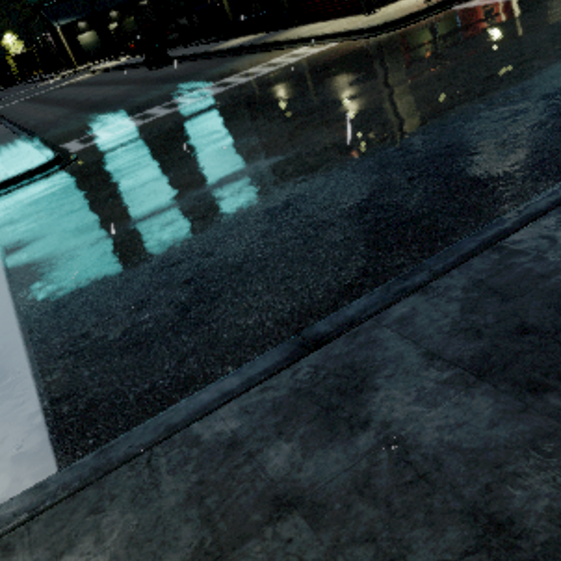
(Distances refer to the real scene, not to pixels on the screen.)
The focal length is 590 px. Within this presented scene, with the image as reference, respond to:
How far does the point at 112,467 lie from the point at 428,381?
2.18m

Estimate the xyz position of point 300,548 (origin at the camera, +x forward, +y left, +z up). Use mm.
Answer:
(2836, -98, -1354)

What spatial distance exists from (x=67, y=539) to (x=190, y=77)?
29131mm

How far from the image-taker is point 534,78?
10.2 meters

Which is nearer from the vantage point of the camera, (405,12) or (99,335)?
(99,335)

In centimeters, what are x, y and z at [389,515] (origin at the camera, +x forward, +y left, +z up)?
(281, -55, -119)

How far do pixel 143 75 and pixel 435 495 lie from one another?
42292mm

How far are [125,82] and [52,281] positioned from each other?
34.7 metres

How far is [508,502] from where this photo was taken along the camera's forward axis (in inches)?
103

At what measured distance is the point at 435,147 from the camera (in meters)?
8.72

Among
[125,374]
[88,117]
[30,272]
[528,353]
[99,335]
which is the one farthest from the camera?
[88,117]

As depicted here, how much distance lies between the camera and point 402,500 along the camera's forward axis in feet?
9.41

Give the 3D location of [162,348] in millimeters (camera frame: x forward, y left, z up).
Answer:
(6016, 1137, -705)

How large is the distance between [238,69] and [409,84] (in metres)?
14.8

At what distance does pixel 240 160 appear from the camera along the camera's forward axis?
473 inches

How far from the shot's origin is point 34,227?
12.8m

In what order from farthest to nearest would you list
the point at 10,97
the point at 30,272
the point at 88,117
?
the point at 10,97 → the point at 88,117 → the point at 30,272

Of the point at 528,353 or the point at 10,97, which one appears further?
the point at 10,97

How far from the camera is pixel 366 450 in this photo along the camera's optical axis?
130 inches

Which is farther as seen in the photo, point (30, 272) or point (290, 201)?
point (30, 272)

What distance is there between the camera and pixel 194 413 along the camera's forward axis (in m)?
4.24

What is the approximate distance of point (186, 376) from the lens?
5356mm

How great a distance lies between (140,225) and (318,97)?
682cm
